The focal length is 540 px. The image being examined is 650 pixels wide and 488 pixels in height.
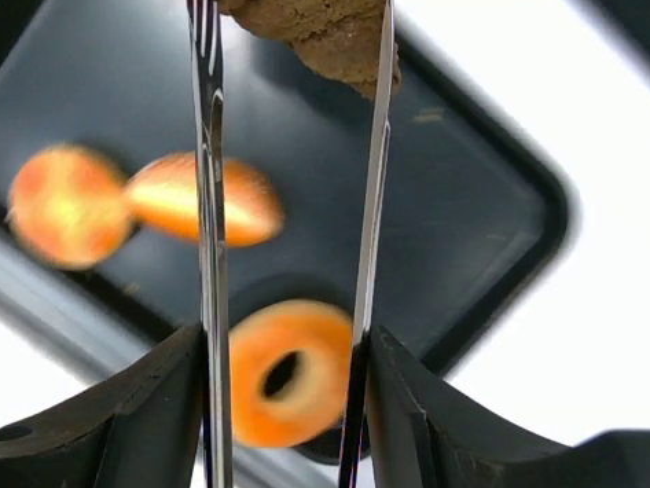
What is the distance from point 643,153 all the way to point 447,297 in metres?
0.15

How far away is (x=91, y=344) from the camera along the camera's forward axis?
34.9cm

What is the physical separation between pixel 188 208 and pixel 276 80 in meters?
0.10

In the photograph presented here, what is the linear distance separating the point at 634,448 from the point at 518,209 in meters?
0.33

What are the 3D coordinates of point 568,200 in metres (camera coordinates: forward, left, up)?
(0.327, -0.145, 0.026)

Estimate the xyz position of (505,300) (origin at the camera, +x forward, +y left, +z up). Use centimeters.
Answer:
(33.9, -11.2, -3.5)

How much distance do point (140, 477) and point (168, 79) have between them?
27.3cm

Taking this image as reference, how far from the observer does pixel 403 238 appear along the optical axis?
346 mm

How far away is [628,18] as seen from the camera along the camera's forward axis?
0.32m

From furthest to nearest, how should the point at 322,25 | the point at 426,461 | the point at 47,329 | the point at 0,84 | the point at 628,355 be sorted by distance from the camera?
the point at 628,355, the point at 47,329, the point at 0,84, the point at 322,25, the point at 426,461

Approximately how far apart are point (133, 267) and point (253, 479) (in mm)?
173

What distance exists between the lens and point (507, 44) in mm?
325

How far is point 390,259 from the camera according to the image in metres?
0.35

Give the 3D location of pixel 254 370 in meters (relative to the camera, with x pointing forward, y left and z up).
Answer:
(0.307, 0.040, -0.073)

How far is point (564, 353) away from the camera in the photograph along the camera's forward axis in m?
0.37

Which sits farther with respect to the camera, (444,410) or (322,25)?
(322,25)

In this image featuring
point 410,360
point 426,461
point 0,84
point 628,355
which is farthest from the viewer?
point 628,355

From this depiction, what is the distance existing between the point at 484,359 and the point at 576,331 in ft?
0.21

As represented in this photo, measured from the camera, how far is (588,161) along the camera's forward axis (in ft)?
1.13

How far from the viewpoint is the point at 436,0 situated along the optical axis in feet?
1.04

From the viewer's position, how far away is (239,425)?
30.3cm

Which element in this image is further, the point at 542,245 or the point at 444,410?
the point at 542,245

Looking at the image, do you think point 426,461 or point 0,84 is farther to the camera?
point 0,84
